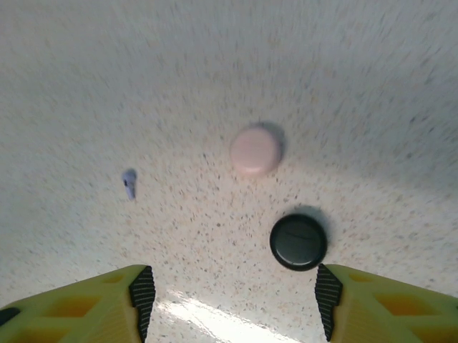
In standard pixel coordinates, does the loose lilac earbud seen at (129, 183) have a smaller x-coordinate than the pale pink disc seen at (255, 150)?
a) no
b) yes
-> b
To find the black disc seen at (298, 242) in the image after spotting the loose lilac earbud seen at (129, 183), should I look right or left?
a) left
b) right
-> b
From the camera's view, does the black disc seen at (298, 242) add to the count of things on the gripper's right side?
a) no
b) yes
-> b
